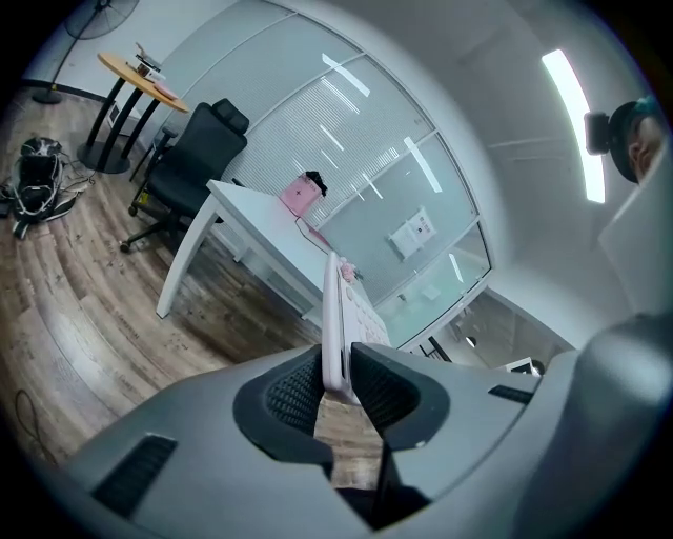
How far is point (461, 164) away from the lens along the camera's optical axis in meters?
1.320

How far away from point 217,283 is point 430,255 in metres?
2.170

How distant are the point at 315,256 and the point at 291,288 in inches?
38.45

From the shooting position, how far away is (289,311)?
1645 mm

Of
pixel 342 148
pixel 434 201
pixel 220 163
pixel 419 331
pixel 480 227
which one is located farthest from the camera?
pixel 419 331

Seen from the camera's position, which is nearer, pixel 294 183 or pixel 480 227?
pixel 294 183

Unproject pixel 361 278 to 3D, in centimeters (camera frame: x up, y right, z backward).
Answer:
(-6.6, 17.5, -112.4)

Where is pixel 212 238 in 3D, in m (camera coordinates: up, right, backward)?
(0.307, -1.232, -1.336)

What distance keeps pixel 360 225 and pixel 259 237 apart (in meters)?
1.205

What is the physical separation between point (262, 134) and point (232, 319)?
1.609 m

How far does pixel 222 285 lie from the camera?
1.111 metres

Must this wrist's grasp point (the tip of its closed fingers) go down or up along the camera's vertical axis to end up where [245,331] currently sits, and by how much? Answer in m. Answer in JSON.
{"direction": "down", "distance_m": 0.399}

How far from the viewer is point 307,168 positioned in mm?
1291

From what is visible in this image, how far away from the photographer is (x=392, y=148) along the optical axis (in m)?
1.277

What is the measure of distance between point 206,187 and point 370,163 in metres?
1.445

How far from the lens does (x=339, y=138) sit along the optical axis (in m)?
1.211

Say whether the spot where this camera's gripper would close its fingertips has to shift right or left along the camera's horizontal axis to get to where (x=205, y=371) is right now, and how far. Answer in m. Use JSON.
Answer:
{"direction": "left", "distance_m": 0.705}

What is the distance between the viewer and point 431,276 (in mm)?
1932

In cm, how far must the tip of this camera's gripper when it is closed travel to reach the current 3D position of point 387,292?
184.2

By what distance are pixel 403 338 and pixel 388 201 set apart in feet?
6.608

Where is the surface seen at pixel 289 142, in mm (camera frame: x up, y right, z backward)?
(1145, -424, -1183)

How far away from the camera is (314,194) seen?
1142 millimetres

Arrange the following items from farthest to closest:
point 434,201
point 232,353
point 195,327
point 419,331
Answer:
point 419,331, point 434,201, point 232,353, point 195,327

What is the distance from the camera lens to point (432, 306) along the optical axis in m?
2.133

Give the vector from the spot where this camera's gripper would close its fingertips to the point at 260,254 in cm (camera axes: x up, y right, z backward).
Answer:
(10.4, -26.7, -39.7)

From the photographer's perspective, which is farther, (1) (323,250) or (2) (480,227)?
(2) (480,227)
